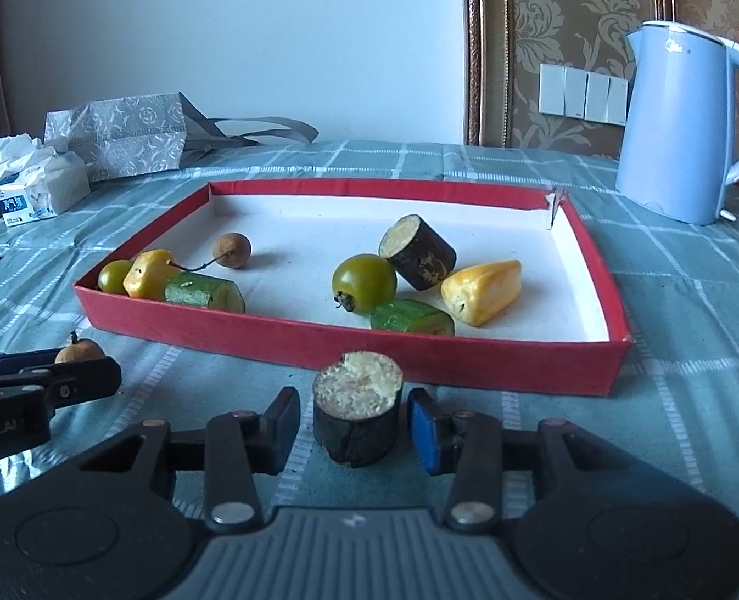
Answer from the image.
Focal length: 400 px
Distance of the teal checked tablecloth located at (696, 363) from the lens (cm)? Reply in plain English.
The teal checked tablecloth located at (696, 363) sits 18.4 cm from the camera.

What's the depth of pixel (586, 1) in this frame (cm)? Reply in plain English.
Pixel (586, 1) sits 48.3 cm from the camera.

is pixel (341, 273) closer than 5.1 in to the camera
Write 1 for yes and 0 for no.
0

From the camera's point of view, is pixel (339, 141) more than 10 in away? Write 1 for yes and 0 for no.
1

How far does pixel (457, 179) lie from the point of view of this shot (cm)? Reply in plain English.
Relative to the camera, pixel (457, 179) sits at a depth of 44.0 cm.

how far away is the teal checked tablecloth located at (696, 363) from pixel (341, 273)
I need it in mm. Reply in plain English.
Taking depth into account, pixel (341, 273) and the teal checked tablecloth located at (696, 363) are 220 mm apart.

